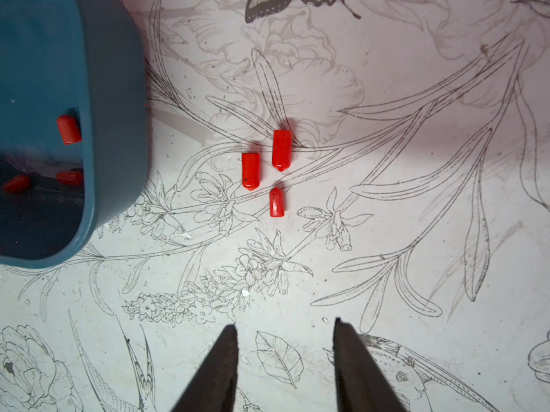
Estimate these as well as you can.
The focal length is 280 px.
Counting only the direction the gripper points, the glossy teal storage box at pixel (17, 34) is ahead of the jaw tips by 164 millimeters.
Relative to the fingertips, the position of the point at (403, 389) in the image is lower.
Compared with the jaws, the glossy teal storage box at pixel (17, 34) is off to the left.
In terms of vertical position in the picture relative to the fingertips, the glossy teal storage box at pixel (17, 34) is further up.
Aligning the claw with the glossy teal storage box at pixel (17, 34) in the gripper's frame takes 202 millimeters to the left and 89 millimeters up.
